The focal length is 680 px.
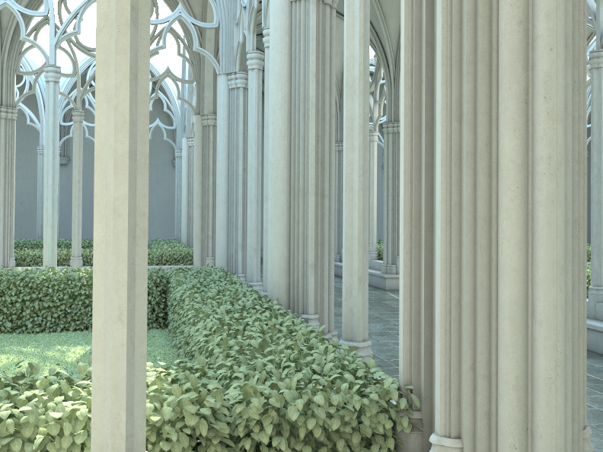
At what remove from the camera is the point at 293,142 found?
6505mm

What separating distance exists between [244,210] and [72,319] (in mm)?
3124

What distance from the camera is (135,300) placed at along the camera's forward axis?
2555 mm

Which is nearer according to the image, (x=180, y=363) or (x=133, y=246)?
(x=133, y=246)

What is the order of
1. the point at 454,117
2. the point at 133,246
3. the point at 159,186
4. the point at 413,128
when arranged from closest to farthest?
1. the point at 133,246
2. the point at 454,117
3. the point at 413,128
4. the point at 159,186

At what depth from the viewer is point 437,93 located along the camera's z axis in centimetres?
290

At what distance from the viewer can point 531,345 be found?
2733 mm

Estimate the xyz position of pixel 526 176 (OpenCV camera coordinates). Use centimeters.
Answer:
(91, -20, 273)

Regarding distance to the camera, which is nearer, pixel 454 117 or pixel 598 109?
pixel 454 117

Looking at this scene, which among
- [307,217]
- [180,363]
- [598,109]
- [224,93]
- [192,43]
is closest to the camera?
[307,217]

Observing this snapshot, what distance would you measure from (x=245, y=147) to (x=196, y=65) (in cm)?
543

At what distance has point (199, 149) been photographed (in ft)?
50.8

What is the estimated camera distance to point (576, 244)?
9.53 ft

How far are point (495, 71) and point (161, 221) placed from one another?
84.9 ft

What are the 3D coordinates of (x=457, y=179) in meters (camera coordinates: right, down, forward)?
(0.66, -0.20, 2.85)

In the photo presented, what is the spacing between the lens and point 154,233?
1091 inches

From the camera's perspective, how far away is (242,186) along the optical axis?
10.9m

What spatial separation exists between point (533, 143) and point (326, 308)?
415 cm

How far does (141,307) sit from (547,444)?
1663mm

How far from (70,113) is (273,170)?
73.0 feet

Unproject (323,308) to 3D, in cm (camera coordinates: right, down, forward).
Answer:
(21, 80, 661)

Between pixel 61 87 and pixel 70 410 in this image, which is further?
pixel 61 87

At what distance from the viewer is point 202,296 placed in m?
6.62
